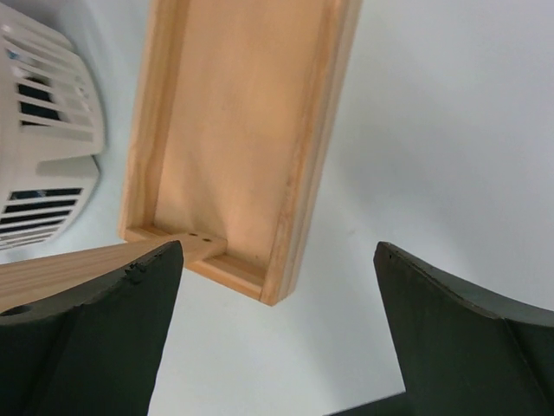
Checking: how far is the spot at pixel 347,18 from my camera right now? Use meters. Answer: 0.32 meters
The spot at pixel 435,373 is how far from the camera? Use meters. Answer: 0.09 meters
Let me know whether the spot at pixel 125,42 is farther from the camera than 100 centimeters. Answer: No
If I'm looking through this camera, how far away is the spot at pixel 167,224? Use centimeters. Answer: 46 centimeters
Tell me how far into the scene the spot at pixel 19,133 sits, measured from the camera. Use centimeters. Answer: 38 centimeters
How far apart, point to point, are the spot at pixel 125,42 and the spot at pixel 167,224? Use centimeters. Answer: 27 centimeters
